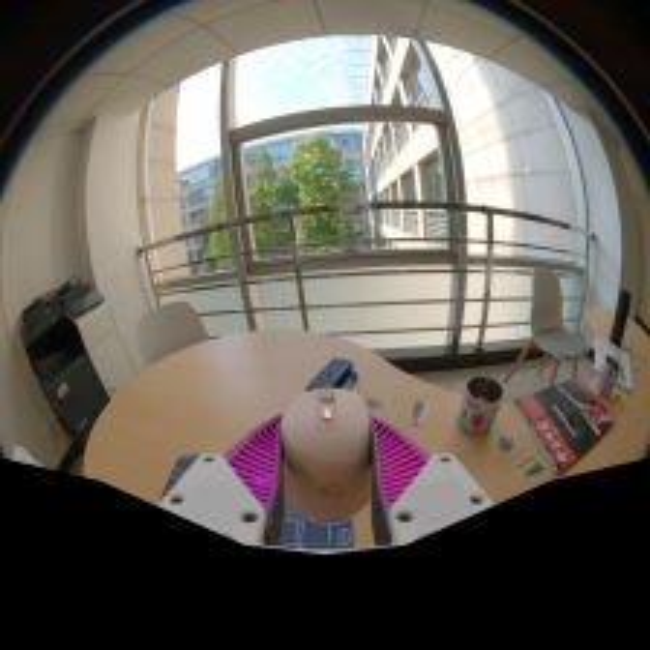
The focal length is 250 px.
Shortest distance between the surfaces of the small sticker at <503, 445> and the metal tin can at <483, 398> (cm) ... 2 centimetres
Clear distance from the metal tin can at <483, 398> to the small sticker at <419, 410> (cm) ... 6 centimetres
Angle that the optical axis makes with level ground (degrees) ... 25 degrees
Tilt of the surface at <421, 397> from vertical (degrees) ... 90 degrees
